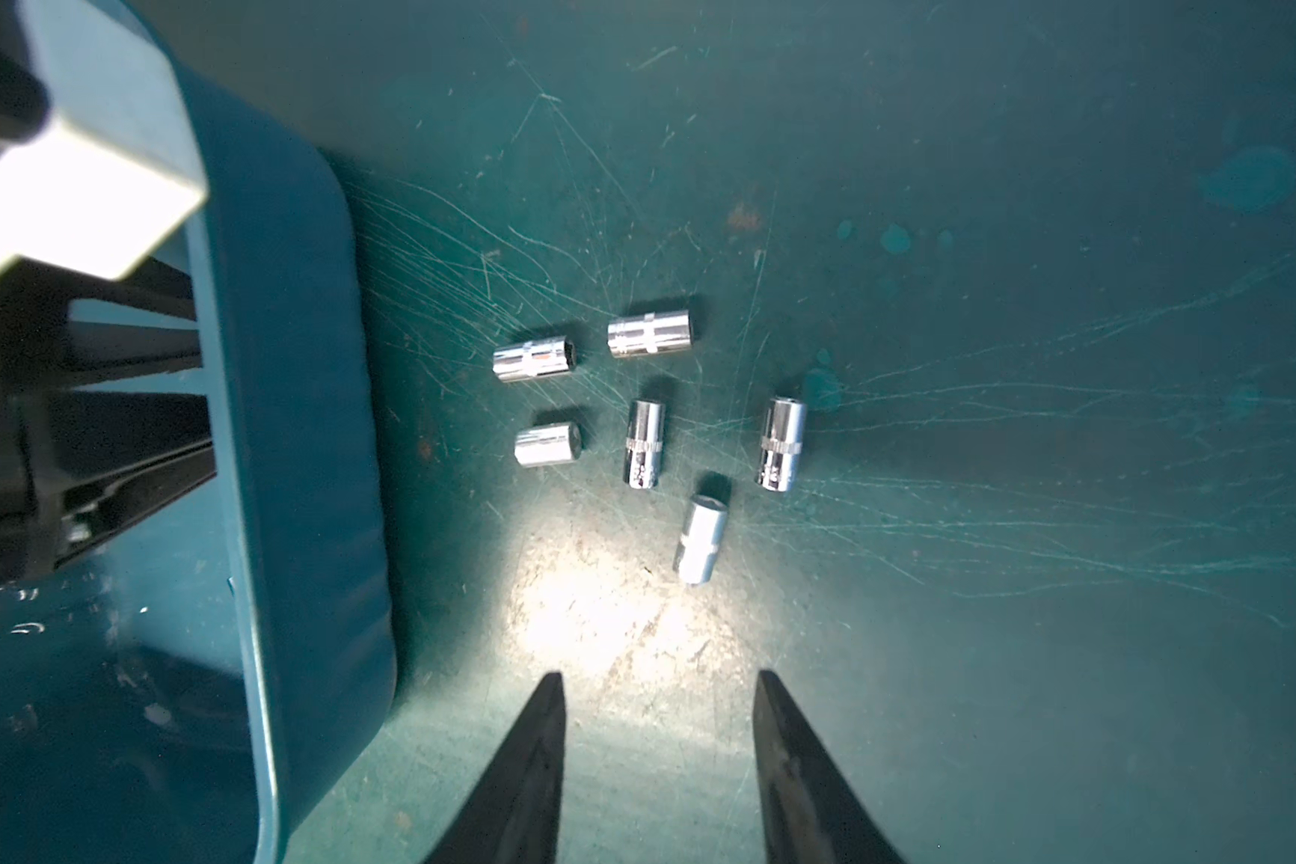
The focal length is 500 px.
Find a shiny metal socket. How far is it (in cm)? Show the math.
Location: (784, 425)
Opposite edges: (772, 490), (790, 399)
Size in pixels = sqrt((790 - 772)^2 + (490 - 399)^2) = 93 px
Actual size: about 2.6 cm
Distance from the camera = focal length * actual size / size in pixels = 500 * 2.6 / 93 = 14.0 cm
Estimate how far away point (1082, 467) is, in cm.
14.5
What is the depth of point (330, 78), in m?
0.181
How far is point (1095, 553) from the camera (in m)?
0.147
